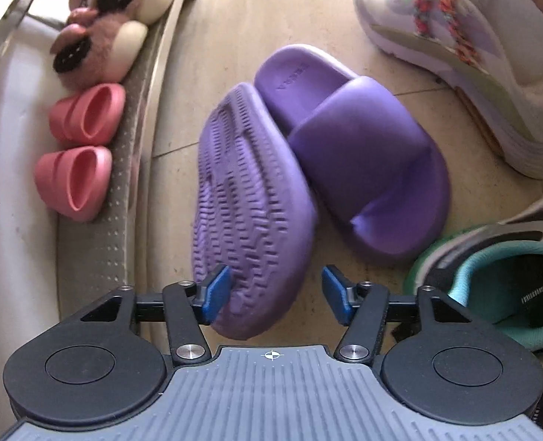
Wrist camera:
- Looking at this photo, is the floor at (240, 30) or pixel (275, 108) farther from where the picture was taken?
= floor at (240, 30)
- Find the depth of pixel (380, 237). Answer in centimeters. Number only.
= 18.6
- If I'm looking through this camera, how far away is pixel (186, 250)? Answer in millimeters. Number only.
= 327
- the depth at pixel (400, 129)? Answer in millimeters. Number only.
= 153
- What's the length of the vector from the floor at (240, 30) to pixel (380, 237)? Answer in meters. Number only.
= 0.327
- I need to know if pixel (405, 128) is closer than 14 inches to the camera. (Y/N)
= Y
